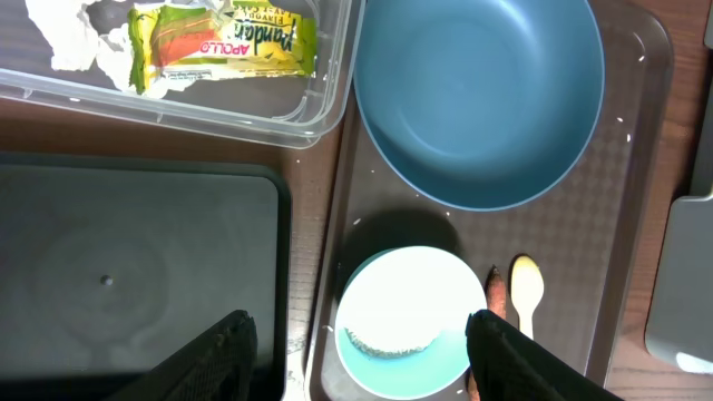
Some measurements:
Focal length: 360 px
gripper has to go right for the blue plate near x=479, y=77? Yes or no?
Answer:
yes
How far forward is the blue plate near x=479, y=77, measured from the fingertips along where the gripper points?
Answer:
25.7 centimeters
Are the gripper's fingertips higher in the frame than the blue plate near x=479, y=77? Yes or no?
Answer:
no
